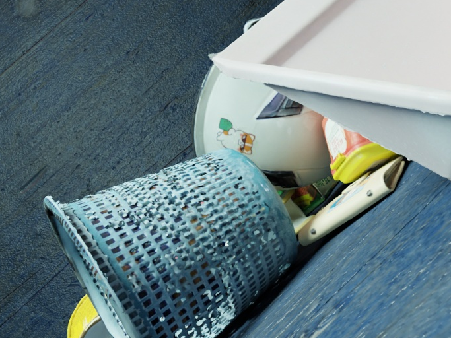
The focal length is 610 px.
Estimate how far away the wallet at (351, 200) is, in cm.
61.8
